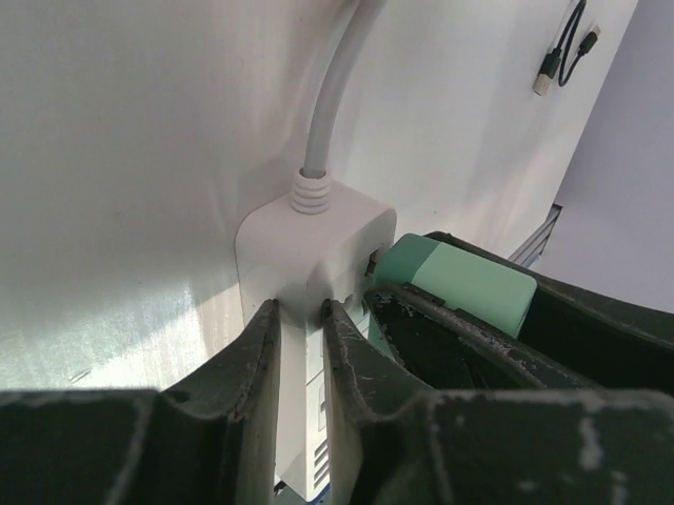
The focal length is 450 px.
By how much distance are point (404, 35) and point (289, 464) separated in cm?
17.9

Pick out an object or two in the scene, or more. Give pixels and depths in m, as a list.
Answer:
- white power strip [311, 247]: 0.133 m

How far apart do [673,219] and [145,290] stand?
0.659m

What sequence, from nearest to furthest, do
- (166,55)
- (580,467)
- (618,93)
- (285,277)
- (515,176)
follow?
(580,467) < (166,55) < (285,277) < (515,176) < (618,93)

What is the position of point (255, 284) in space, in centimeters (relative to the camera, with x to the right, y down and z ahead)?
(-2.7, 1.1, 14.7)

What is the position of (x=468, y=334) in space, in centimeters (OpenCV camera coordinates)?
(3.7, 2.3, 13.0)

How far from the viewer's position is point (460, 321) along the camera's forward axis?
133mm

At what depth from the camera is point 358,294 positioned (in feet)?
0.512

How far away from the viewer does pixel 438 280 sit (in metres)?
0.142

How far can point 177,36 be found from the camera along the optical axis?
99 mm

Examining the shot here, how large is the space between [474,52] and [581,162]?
472mm

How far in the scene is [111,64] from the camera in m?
0.090

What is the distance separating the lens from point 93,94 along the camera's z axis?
90 mm

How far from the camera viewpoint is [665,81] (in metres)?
0.535

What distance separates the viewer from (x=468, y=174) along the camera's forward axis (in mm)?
296

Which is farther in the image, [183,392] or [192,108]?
[192,108]

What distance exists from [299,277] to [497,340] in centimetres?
5.8

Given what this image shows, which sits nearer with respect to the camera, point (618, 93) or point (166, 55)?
point (166, 55)
